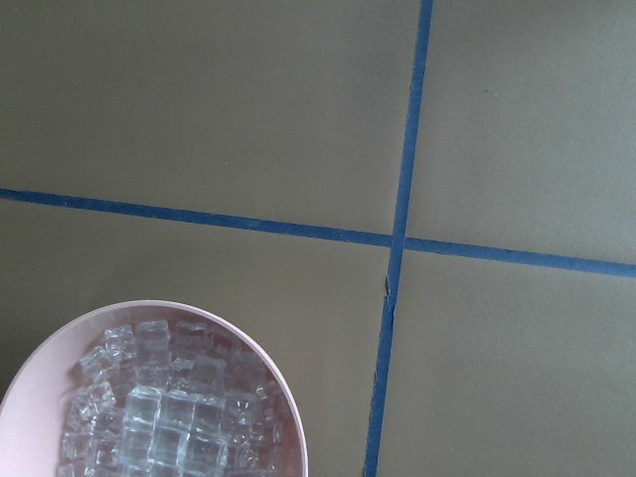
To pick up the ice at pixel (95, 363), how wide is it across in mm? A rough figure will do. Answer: 24 mm
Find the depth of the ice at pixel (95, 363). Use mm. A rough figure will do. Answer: 333 mm
